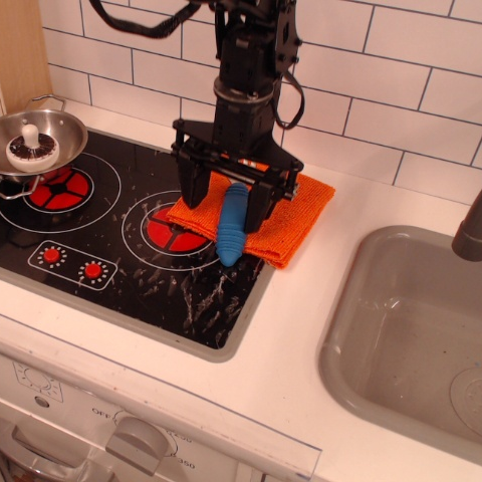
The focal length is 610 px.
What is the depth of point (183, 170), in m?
0.46
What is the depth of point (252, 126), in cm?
41.1
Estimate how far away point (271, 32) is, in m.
0.39
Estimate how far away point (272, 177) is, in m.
0.43
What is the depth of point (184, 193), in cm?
47.5
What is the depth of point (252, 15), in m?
0.36
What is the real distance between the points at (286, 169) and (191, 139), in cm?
8.0
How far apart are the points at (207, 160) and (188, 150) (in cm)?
1.6
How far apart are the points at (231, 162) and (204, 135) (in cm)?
2.9
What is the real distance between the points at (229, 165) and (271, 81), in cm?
6.8
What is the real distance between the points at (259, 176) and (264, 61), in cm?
8.6
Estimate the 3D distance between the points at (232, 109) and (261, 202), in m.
0.07
